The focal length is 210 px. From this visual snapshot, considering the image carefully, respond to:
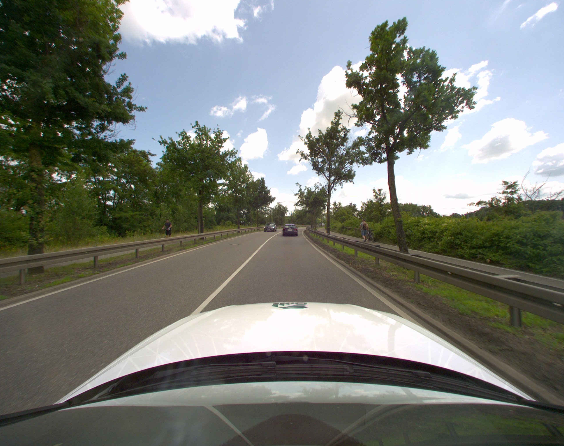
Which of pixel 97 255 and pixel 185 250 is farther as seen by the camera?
pixel 185 250

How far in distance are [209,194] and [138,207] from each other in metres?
21.8

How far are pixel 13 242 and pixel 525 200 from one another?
30622mm

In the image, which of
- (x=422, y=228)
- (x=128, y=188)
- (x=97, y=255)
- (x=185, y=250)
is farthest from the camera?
(x=128, y=188)

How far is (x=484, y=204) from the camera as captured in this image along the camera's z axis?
12397mm

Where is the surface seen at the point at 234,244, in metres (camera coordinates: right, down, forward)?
(-3.40, 1.55, 15.39)

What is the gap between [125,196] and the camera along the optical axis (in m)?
27.7

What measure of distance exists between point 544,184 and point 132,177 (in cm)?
3581

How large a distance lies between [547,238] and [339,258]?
5612 mm

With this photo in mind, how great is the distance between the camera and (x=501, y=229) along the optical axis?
262 inches

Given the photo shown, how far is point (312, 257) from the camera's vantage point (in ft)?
31.7

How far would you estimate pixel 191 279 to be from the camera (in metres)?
6.14

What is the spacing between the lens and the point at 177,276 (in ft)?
21.1

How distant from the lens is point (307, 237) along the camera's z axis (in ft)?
74.8

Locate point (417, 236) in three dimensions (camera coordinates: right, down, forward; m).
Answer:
(6.75, 0.64, 10.48)

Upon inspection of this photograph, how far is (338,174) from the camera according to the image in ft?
54.9

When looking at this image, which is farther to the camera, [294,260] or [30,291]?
[294,260]

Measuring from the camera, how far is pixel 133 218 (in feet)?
79.6

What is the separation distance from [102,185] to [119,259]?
1900 cm

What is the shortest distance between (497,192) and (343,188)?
32.2 ft

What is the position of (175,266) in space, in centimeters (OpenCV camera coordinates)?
(-393, 157, 798)

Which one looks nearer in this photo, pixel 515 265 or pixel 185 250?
pixel 515 265

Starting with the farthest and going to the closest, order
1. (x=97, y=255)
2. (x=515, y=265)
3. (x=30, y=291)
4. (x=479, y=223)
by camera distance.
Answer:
1. (x=479, y=223)
2. (x=97, y=255)
3. (x=515, y=265)
4. (x=30, y=291)
